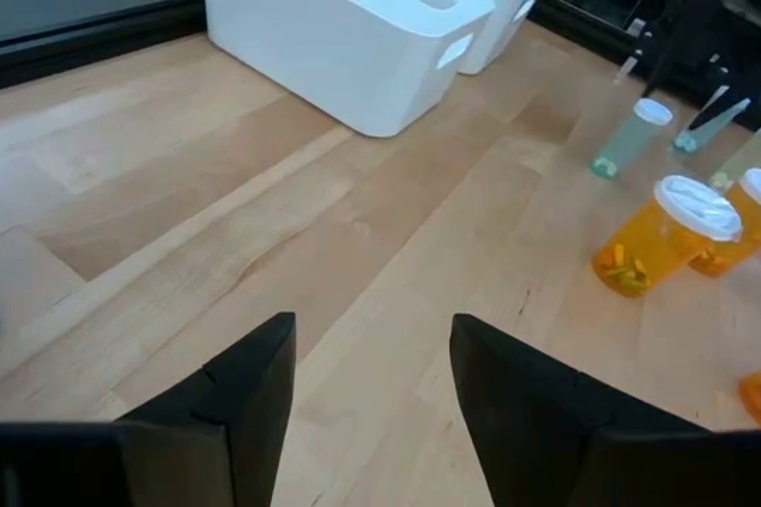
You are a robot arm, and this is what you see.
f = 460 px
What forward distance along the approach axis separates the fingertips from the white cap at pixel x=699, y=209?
142 mm
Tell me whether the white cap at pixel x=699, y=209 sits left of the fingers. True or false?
false
